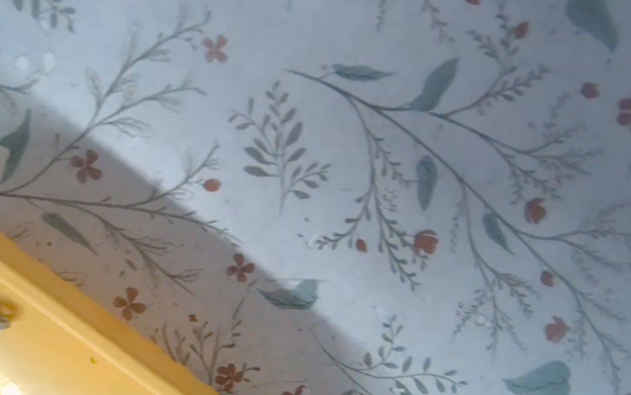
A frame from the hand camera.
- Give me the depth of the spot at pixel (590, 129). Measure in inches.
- About 10 inches.
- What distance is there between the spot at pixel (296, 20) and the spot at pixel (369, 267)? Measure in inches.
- About 4 inches.
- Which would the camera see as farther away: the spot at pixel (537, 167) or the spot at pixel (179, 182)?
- The spot at pixel (537, 167).
